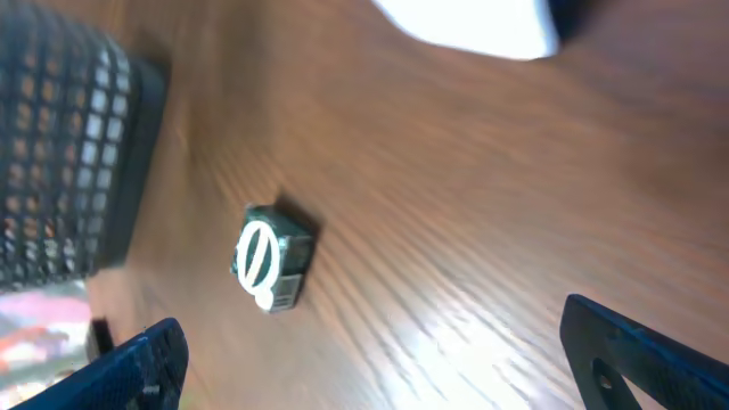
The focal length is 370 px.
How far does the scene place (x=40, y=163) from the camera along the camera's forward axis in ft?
1.423

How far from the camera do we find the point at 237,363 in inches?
13.46

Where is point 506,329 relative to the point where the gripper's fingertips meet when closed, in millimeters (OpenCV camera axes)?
(70, 26, 82)

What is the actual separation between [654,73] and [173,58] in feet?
1.712

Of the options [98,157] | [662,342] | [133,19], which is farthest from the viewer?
[133,19]

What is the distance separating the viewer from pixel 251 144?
344 millimetres

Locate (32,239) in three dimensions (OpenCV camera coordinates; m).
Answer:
(-0.422, 0.046, 0.469)

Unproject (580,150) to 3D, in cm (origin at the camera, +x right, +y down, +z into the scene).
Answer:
(9.5, -2.3, 16.0)

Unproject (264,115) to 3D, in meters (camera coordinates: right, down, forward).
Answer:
(-0.087, -0.079, 0.332)

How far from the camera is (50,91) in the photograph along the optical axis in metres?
0.410

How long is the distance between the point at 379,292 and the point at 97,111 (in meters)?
0.438

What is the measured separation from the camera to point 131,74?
1.551 feet

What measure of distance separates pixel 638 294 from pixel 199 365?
0.399 meters

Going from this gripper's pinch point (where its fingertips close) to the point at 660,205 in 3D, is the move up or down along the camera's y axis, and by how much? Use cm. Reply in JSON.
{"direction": "up", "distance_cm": 3.4}

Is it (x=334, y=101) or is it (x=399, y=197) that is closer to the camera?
(x=399, y=197)

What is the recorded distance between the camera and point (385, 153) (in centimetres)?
23.4

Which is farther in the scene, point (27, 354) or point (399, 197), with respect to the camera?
point (27, 354)

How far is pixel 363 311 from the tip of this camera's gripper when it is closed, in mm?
148

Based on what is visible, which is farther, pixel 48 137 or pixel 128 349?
pixel 48 137

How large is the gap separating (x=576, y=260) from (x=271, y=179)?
237 millimetres

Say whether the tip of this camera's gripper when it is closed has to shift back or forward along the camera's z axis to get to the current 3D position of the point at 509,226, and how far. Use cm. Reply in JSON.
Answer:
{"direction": "forward", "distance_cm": 8.4}

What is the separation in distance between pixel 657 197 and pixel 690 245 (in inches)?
0.79

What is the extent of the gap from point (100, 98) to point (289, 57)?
0.967 feet

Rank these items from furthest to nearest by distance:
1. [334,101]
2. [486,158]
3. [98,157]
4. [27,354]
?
[27,354] > [98,157] > [334,101] > [486,158]

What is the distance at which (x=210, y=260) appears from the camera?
38.8 centimetres

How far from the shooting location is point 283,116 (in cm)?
31.2

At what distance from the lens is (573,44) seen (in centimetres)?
16.3
